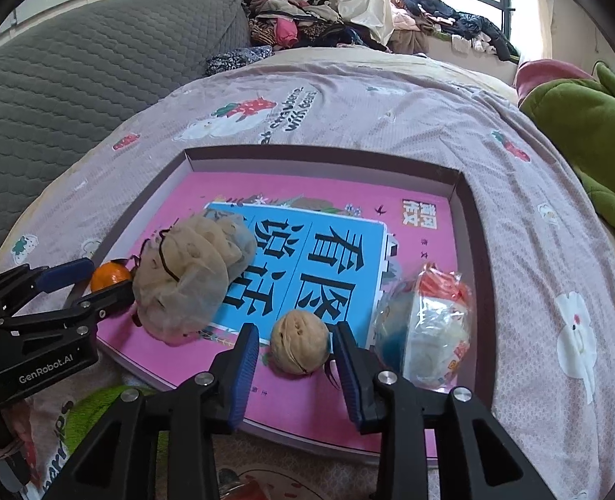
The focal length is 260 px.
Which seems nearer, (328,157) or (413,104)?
(328,157)

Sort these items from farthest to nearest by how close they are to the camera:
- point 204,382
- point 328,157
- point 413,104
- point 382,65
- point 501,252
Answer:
point 382,65, point 413,104, point 328,157, point 501,252, point 204,382

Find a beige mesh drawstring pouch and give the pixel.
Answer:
(192, 281)

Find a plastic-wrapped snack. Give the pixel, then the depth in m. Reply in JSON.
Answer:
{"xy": [429, 327], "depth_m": 0.094}

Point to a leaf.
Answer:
(125, 260)

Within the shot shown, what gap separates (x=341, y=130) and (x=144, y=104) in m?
0.798

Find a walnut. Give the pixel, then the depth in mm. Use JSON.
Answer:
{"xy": [300, 341], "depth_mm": 120}

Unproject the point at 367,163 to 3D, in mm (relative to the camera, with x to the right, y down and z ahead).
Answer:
(56, -80, 222)

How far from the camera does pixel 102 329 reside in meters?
0.153

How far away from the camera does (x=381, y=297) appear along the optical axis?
15.8 cm

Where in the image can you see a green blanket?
[591, 132]

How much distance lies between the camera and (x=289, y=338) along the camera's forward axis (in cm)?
12.2

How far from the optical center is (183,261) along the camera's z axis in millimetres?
139

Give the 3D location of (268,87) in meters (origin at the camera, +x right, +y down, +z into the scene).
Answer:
(-0.082, -0.360, 0.473)

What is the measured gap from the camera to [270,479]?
0.296ft

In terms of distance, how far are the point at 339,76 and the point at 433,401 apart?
24.69 inches

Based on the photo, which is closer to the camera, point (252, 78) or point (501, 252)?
point (501, 252)

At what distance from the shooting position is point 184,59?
0.763 meters

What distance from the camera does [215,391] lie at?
6.4 cm

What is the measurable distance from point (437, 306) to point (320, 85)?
1.651 ft

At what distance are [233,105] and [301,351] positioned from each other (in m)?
0.455

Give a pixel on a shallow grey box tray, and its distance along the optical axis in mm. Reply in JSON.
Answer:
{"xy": [479, 240], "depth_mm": 152}

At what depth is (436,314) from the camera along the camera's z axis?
0.097 meters
